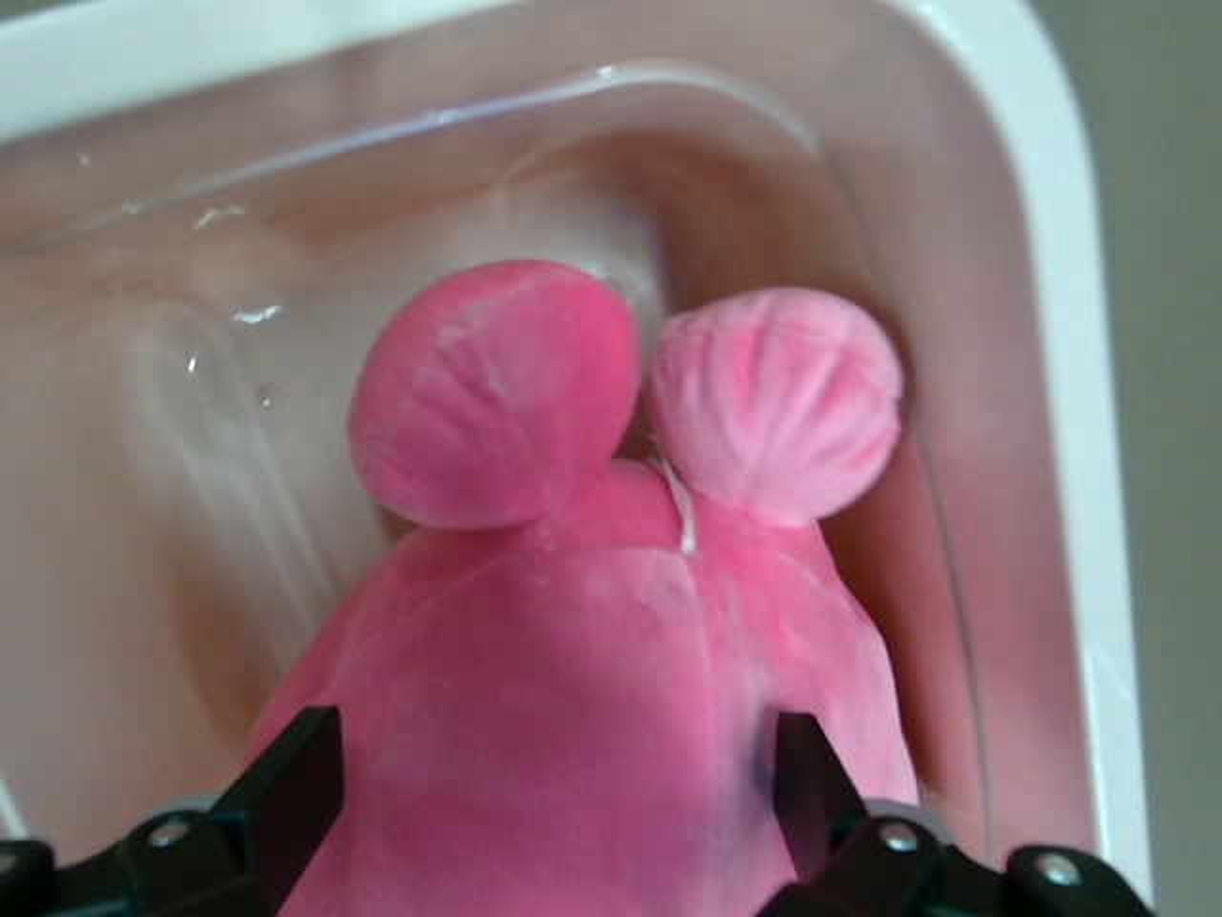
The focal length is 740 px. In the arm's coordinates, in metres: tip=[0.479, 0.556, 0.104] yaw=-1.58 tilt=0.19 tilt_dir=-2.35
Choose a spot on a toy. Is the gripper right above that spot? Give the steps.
Toy: pixel (594, 652)
Spot straight below the gripper: (567, 730)
Offset right in the image: about 0.006 m
Offset up in the image: about 0.023 m
Image right, in the arm's axes = (cos(yaw), sin(yaw)) = (cos(-1.58), sin(-1.58)) = (-0.009, -1.000)
Image up, in the arm's axes = (-sin(yaw), cos(yaw)) = (1.000, -0.009)
Move = offset right * image right + offset up * image up = 0.006 * (-0.009, -1.000) + 0.023 * (1.000, -0.009) = (0.023, -0.006) m
Target = tip + move = (0.479, 0.556) + (0.023, -0.006) = (0.502, 0.550) m
Length of the move = sqrt(0.023^2 + (-0.006)^2) = 0.024 m
Lined up (within 0.02 m)? 0.024 >= 0.02, so no
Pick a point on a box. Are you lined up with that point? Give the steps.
Box: pixel (1070, 383)
Spot straight below the gripper: (567, 730)
Offset right in the image: about 0.082 m
Offset up in the image: about 0.080 m
Image right, in the arm's axes = (cos(yaw), sin(yaw)) = (cos(-1.58), sin(-1.58)) = (-0.009, -1.000)
Image up, in the arm's axes = (-sin(yaw), cos(yaw)) = (1.000, -0.009)
Move = offset right * image right + offset up * image up = 0.082 * (-0.009, -1.000) + 0.080 * (1.000, -0.009) = (0.079, -0.083) m
Target = tip + move = (0.479, 0.556) + (0.079, -0.083) = (0.558, 0.473) m
Length of the move = sqrt(0.079^2 + (-0.083)^2) = 0.115 m
Lined up (within 0.02 m)? 0.115 >= 0.02, so no
